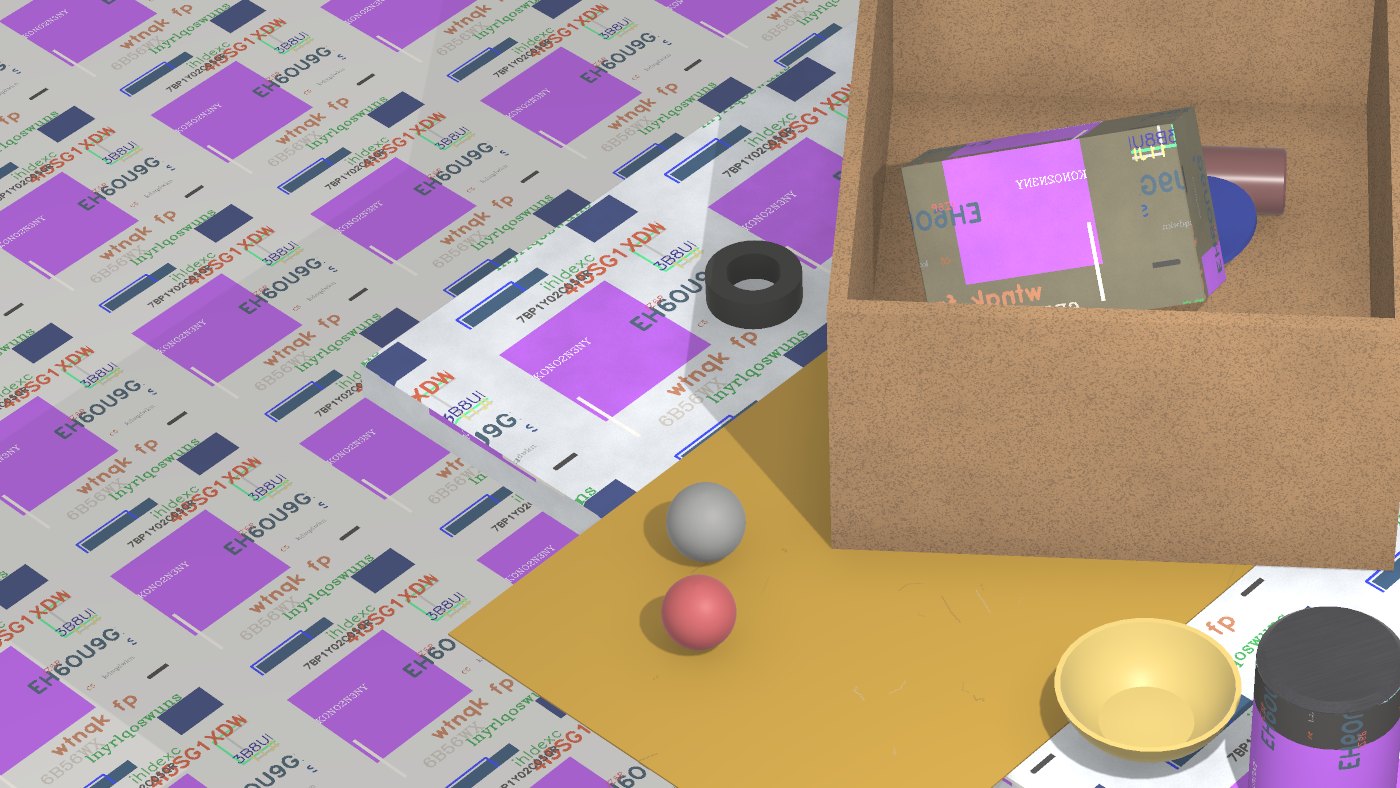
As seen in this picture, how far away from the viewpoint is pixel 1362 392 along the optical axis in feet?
8.150

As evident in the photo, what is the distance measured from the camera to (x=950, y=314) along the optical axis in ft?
8.119

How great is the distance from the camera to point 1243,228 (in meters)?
2.671

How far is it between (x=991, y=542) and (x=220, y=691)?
939 mm

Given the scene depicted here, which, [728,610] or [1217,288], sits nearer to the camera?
[728,610]

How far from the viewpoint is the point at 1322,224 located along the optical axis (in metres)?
2.774

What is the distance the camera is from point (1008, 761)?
2474 millimetres

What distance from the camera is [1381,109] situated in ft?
8.778

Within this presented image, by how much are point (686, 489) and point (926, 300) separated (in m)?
0.177

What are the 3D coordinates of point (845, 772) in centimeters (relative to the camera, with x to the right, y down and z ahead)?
(7.5, 19.4, 247.2)

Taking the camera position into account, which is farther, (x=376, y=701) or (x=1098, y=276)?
(x=376, y=701)

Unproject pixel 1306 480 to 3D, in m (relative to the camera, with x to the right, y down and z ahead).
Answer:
(0.318, 0.045, 2.529)

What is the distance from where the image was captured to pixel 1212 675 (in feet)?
8.165

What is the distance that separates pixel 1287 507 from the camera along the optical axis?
254.3 cm

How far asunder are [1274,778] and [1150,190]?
35.8 cm

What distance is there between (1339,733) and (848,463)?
13.01 inches
